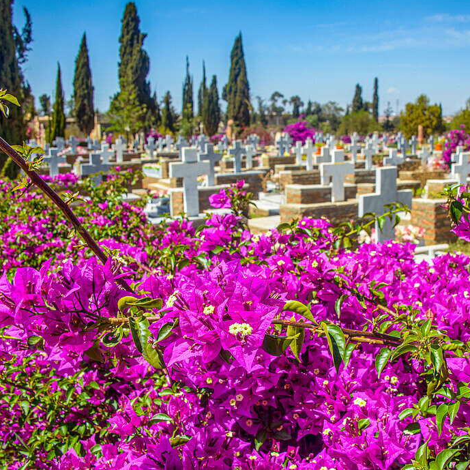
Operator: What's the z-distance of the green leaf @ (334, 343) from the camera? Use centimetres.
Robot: It's about 80.1 centimeters away.
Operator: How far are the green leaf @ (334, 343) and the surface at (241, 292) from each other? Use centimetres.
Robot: I get 13.7 centimeters.
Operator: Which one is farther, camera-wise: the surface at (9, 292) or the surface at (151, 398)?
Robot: Probably the surface at (151, 398).
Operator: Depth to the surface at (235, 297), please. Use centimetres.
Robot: It's 79.5 centimeters away.
